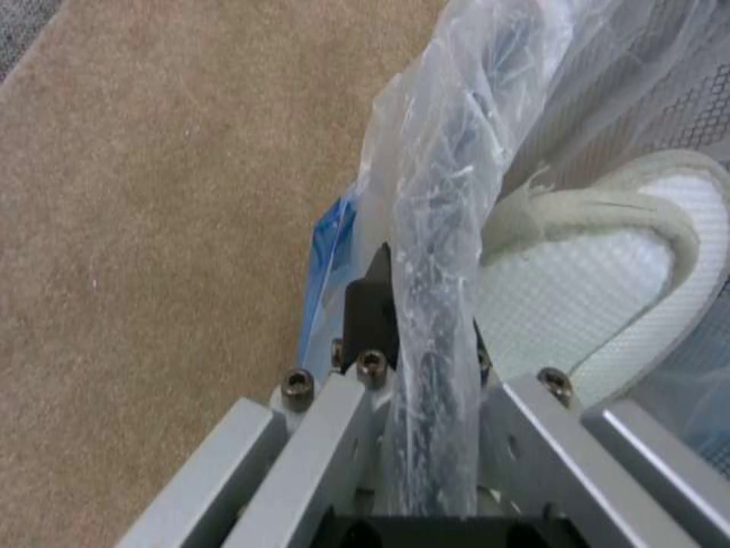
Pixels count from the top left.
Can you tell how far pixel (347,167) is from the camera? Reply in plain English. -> Looking through the camera, pixel (347,167) is about 45.4 centimeters away.
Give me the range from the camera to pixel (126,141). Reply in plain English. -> The camera sees pixel (126,141) at a depth of 37.8 centimeters.
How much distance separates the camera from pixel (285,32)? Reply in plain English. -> The range from the camera to pixel (285,32) is 47.5 centimeters.
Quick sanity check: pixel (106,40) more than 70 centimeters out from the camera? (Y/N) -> N.
